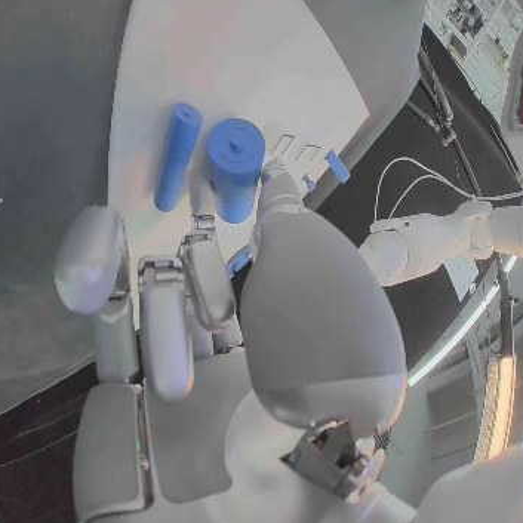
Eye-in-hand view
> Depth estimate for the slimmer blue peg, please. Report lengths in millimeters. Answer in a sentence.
The slimmer blue peg sits 85 millimetres from the camera.
